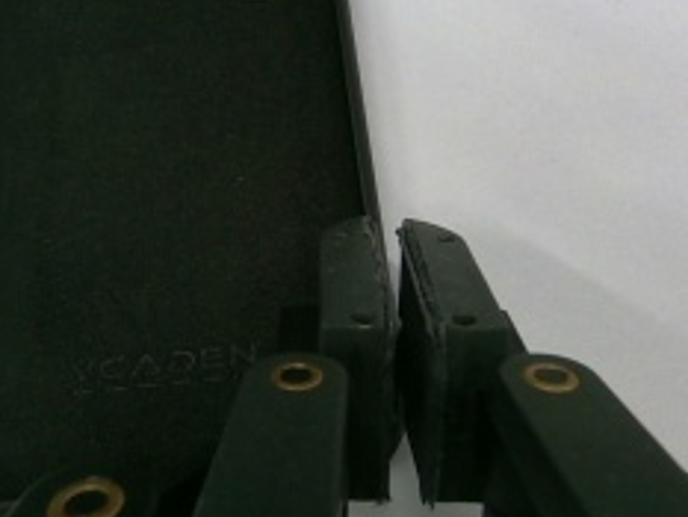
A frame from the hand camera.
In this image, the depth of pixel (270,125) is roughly 0.117 meters.
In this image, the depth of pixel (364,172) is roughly 0.108 meters.
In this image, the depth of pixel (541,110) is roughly 0.131 meters.
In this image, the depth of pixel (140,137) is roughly 0.117 meters.
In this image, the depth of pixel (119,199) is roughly 0.108 meters.
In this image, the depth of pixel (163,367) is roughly 0.094 meters.
